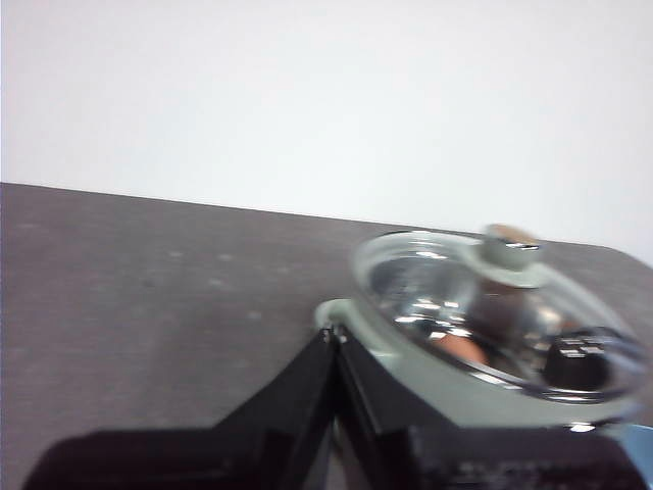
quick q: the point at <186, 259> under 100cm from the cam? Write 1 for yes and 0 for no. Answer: 1
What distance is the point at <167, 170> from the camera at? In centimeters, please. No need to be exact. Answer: Close to 76cm.
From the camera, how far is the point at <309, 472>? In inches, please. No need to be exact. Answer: Roughly 4in from the viewpoint.
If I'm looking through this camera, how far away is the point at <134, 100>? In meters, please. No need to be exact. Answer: The camera is 0.70m from the point at <134, 100>.
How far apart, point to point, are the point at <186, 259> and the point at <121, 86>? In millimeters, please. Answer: It comes to 291mm.
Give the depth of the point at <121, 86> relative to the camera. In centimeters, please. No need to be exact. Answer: Estimated at 69cm.
